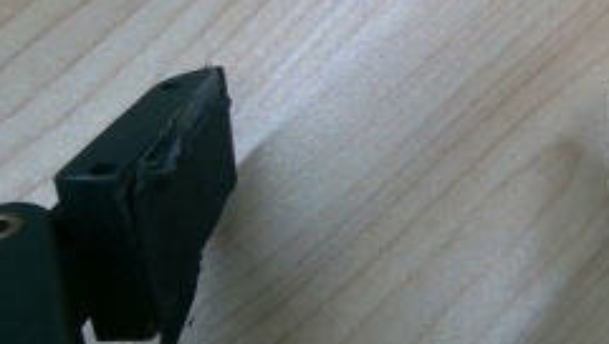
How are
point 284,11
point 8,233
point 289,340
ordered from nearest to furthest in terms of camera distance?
point 8,233
point 289,340
point 284,11

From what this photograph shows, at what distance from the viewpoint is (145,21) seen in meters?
0.123

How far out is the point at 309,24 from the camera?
0.117 m

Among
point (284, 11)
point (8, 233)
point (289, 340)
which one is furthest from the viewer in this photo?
point (284, 11)

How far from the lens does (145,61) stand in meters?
0.119

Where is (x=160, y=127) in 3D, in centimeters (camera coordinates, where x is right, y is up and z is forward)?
(-1.9, 0.6, 7.7)

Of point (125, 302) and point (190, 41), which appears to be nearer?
point (125, 302)

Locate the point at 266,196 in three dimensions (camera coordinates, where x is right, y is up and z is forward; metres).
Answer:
(-0.007, -0.004, 0.105)

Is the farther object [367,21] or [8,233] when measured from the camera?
[367,21]

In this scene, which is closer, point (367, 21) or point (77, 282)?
point (77, 282)

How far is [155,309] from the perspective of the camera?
0.243 ft

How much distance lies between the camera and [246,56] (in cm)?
11.6

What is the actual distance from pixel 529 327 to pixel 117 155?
70 millimetres

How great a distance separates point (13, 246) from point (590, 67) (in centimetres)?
10.2

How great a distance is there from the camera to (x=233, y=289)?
3.96 inches

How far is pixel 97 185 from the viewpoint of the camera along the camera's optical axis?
0.219 feet

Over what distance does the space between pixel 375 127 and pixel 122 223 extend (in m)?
0.054

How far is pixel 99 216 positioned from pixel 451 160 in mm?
62

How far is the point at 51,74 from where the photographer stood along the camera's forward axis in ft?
0.396

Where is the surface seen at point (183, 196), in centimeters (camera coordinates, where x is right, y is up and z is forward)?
(-1.6, -0.3, 8.0)

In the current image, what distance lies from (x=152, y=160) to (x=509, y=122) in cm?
6.7

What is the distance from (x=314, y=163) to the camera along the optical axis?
106mm

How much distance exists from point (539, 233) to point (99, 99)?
90 millimetres
